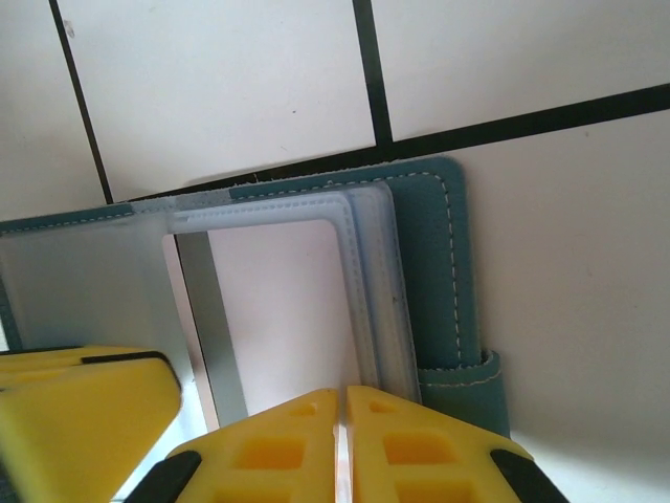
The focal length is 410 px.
> How far is the spot at pixel x=319, y=64 from where the picture was taken (centimeters)? A rough figure will do.
The depth is 9 cm.
> Find the real distance, not the image one, between the spot at pixel x=193, y=214 and the spot at pixel x=590, y=213. In centimeters, please. A rough figure will do.
9 cm or so.
> How far back from the lens is the spot at pixel x=387, y=254 (centimeters)? A rough figure will do.
The depth is 8 cm.
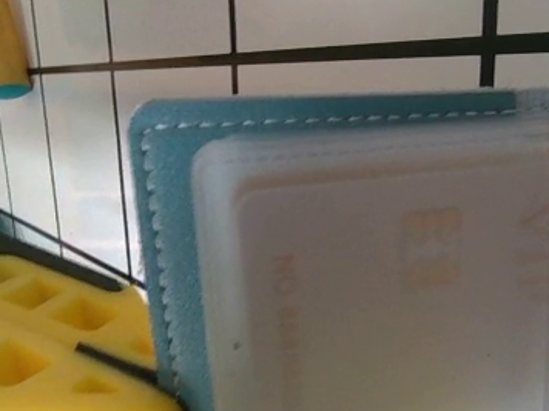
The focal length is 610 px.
> How far is the spot at pixel x=338, y=359 from where the picture was taken (centimeters)? A rough figure will do.
The depth is 9 cm.
> Find the real distance, not the image one, between the spot at pixel x=170, y=180 and the spot at pixel x=338, y=359. In centimeters, please. A rough figure will do.
3 cm or so.
> How far back from the lens is the spot at pixel x=104, y=51 (centimeters)? A rough figure will do.
The depth is 29 cm.
